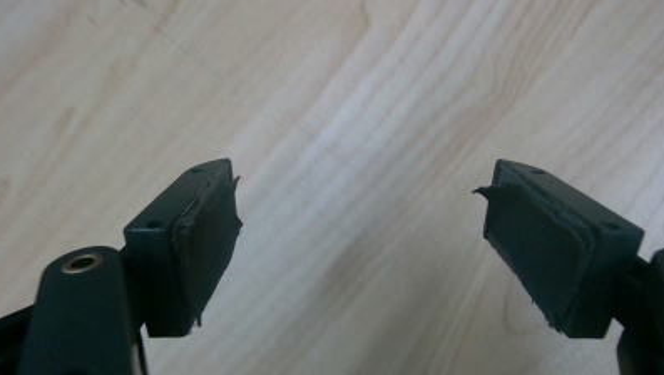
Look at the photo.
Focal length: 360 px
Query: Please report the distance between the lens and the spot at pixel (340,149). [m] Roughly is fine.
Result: 0.15 m
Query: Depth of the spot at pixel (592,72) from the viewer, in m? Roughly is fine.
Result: 0.13 m
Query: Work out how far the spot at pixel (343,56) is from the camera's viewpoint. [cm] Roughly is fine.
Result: 16 cm
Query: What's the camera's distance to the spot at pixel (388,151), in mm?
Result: 143 mm
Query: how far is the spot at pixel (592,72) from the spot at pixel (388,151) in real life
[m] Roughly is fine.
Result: 0.08 m
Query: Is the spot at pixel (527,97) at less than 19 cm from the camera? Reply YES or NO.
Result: YES
